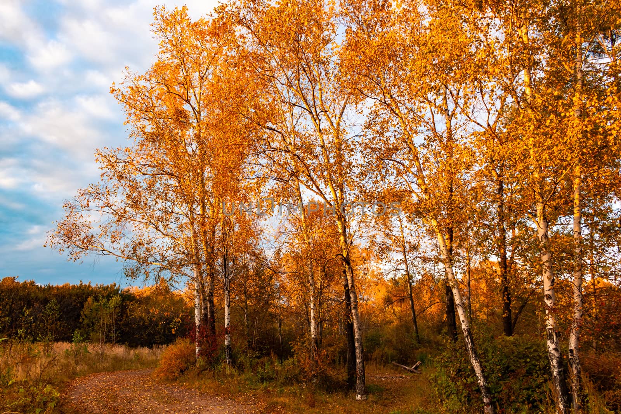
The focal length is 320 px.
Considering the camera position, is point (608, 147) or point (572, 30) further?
point (572, 30)

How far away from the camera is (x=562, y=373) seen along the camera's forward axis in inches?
279

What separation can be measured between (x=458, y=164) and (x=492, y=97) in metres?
2.00

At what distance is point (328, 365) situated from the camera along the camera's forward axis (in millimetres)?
12336

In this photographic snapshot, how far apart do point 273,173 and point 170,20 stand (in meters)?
11.0

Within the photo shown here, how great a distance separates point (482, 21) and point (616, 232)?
6.21m

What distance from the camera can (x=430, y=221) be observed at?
883 cm

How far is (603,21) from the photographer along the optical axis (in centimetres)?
826

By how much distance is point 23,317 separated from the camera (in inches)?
721

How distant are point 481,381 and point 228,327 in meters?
9.59

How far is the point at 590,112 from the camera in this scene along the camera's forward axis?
277 inches

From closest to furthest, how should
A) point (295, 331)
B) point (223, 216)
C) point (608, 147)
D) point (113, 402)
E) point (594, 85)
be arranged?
point (608, 147) → point (594, 85) → point (113, 402) → point (223, 216) → point (295, 331)

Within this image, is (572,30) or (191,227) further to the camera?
(191,227)

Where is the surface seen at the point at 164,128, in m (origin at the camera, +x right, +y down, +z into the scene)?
(-7.17, -3.86, 15.95)

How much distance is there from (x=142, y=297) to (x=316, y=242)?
24.6 meters

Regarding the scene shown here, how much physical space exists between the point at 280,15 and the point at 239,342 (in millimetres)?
16009

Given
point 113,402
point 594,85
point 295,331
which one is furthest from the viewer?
point 295,331

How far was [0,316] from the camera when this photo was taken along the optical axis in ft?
69.3

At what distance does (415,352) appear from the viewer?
73.3ft

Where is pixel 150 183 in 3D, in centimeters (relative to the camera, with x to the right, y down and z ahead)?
(-722, -105, 1465)

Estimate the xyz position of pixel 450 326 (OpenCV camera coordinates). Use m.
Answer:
(5.95, 5.09, 13.75)

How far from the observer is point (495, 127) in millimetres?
8477
